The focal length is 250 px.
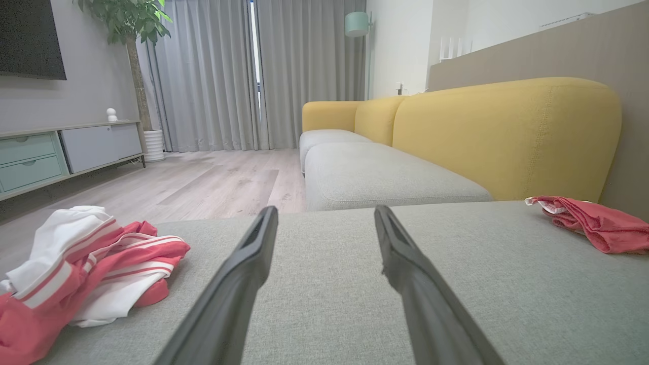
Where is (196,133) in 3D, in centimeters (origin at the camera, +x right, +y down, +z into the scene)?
(-183.3, -86.6, 352.4)

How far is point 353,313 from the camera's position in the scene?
252 millimetres

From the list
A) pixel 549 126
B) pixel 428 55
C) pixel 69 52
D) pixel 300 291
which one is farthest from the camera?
pixel 69 52

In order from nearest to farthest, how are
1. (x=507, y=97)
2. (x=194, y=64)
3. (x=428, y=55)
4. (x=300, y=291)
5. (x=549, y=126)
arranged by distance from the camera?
(x=300, y=291) < (x=549, y=126) < (x=507, y=97) < (x=428, y=55) < (x=194, y=64)

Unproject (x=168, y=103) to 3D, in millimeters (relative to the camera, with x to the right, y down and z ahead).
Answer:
(-2148, -1239, 3363)

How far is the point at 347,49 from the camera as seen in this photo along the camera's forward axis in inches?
135.11

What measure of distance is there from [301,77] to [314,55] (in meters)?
0.344

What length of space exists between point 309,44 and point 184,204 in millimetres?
2837

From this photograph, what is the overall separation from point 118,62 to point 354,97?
287.9cm

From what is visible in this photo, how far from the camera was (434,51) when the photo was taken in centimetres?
175.7

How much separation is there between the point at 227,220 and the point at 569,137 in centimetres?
90.1

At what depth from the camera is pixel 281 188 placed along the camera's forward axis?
188.3cm

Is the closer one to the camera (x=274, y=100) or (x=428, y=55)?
(x=428, y=55)

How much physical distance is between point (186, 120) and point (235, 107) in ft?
2.322

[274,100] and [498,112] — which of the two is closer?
[498,112]

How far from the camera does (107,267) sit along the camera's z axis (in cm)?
25.1

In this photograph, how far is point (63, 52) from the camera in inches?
77.33

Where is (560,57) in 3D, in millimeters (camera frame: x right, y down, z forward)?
(864, -500, 859)

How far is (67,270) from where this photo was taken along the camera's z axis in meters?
0.210

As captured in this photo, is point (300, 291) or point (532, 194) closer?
point (300, 291)

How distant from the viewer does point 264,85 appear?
3446mm

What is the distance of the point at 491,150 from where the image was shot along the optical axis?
819 mm

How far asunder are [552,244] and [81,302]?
1.965ft
